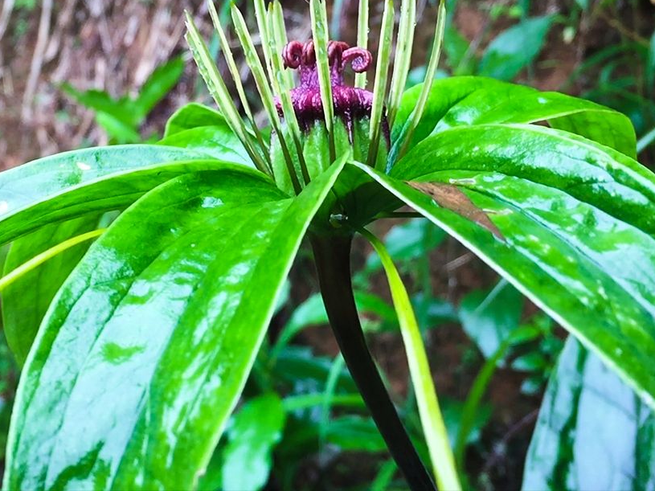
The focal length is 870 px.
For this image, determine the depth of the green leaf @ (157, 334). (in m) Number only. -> 0.097
